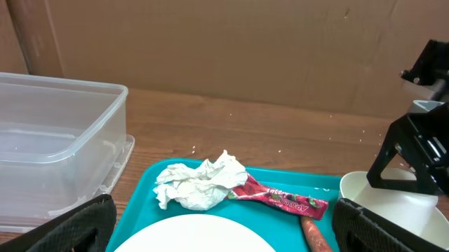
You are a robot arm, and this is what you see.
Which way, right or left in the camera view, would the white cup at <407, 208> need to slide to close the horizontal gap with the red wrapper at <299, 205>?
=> Left
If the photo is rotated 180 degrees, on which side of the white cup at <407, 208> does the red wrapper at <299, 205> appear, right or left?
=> Right
